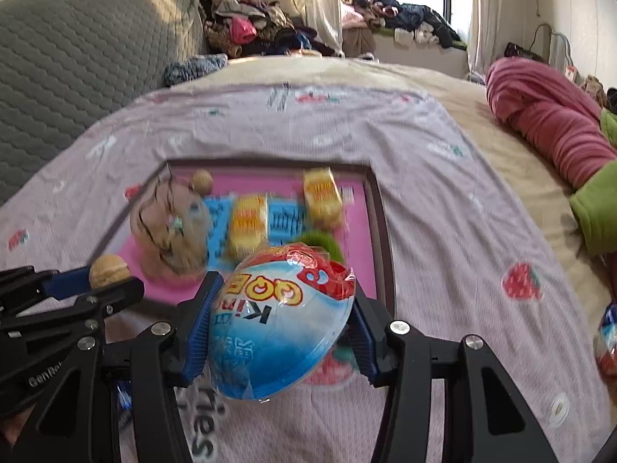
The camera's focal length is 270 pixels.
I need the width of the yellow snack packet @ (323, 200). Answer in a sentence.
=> The span of the yellow snack packet @ (323, 200) from edge to edge is 0.039m.
